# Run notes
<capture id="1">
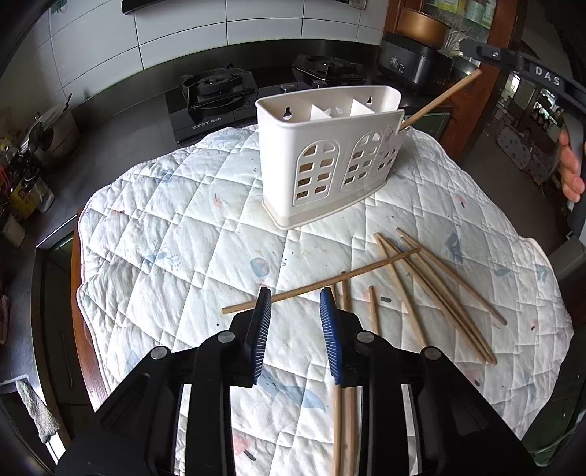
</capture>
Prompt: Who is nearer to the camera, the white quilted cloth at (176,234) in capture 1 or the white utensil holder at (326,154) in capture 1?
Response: the white utensil holder

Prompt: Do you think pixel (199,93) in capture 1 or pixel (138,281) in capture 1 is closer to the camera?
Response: pixel (138,281) in capture 1

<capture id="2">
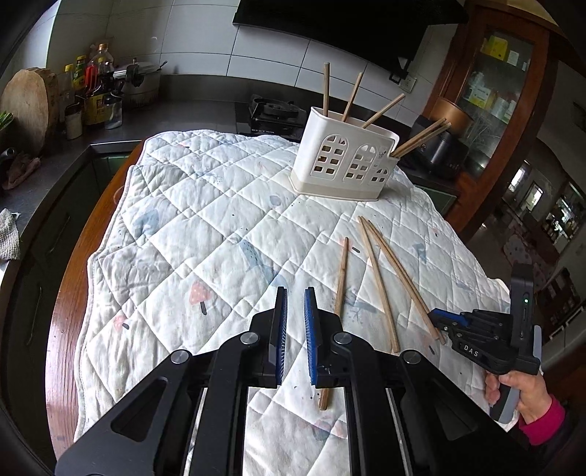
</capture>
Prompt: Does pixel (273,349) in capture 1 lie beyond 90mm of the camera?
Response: yes

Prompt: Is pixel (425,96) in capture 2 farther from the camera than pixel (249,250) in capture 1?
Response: yes

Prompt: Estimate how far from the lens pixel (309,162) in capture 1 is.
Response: 199mm

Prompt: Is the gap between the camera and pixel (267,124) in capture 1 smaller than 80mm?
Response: no

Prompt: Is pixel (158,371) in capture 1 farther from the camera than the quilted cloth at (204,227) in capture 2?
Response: no

